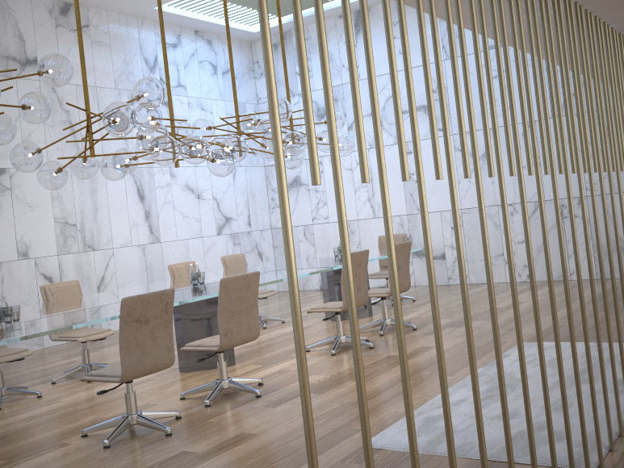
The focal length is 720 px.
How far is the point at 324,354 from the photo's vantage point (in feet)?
23.8

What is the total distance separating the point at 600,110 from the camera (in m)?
4.38

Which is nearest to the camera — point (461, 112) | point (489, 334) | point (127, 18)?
point (461, 112)

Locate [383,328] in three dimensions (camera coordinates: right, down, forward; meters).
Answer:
(0.79, 1.05, 8.08)

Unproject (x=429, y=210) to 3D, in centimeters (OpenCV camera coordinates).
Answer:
(201, -41, 1227)

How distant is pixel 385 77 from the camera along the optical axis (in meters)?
12.5

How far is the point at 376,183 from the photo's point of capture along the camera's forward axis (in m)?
12.8

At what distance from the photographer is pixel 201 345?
5842mm

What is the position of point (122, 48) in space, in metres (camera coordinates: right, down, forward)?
(-3.05, -2.99, 11.35)

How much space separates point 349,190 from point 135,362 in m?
8.60

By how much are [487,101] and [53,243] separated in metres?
7.03

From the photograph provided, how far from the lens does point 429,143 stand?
12.2m

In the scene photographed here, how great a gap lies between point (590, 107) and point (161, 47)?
9324 mm

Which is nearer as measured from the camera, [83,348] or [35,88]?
[83,348]

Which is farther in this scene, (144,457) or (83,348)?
(83,348)

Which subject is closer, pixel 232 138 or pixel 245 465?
pixel 245 465

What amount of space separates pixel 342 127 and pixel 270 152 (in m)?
1.21

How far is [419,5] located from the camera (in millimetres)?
2309

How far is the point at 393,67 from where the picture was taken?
2117 mm

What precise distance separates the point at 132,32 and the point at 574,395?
365 inches

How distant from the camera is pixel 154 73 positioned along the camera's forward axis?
11.9m

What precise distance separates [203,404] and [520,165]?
3640 millimetres

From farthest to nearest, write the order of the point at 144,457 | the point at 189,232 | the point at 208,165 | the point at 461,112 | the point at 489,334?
the point at 189,232
the point at 489,334
the point at 208,165
the point at 144,457
the point at 461,112
